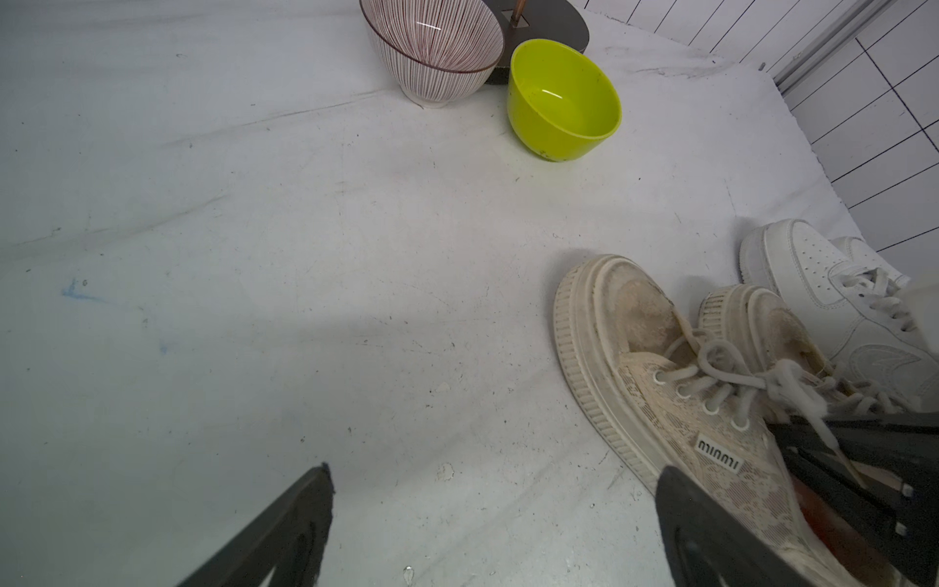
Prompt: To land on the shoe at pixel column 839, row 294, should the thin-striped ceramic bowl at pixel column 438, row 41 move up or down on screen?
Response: down

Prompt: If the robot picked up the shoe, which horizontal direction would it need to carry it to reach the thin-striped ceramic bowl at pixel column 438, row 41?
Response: left

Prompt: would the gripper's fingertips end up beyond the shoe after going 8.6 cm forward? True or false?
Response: false

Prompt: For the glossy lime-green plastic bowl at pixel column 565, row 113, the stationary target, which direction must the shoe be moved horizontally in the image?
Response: left

